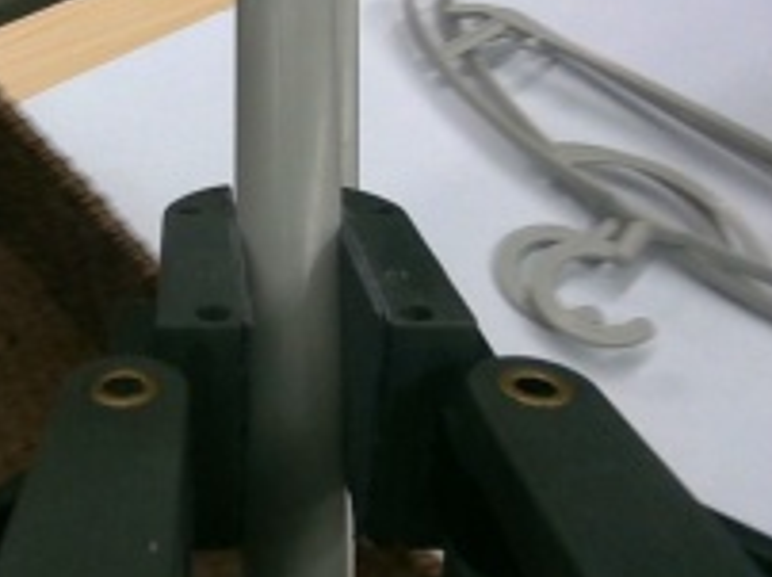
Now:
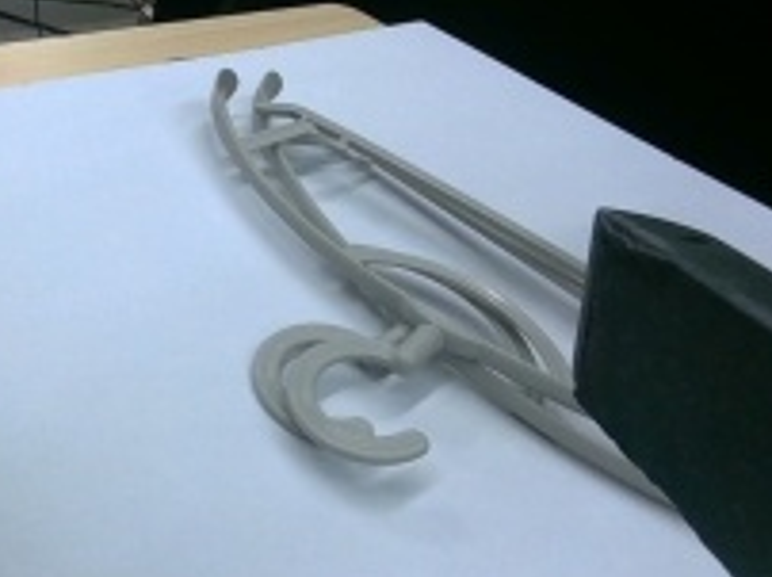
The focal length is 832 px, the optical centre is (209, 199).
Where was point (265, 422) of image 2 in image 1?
[510, 313]
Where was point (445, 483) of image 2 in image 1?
[663, 351]
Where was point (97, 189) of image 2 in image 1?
hidden
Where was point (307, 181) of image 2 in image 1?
[500, 76]
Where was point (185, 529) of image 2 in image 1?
hidden
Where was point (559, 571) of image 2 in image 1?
[762, 414]
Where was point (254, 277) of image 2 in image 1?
[475, 182]
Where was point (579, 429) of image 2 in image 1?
[770, 296]
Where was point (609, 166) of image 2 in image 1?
out of view
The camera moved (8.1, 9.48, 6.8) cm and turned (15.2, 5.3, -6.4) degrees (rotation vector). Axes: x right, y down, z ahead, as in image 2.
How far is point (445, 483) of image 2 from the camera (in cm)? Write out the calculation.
In image 1: (663, 351)
Lens distortion: small
With the camera's turn undone = (663, 351) rotated by (-15.2, -5.3, 6.4) degrees = (572, 633)
Disparity in y = 633 - 483 = 150 px
Pixels from centre = 633 - 199 = 434 px
Depth = (focal length × move down - pixels from centre × move ahead) / disparity = (832 × 9.48 - 434 × 6.8) / 150 = (7887.36 - 2951.2) / 150 = 4936.16 / 150 = 32.9 cm
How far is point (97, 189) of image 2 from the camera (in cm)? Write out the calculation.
In image 1: hidden, so can't triangulate
Depth by eye ≈ 44.4 cm
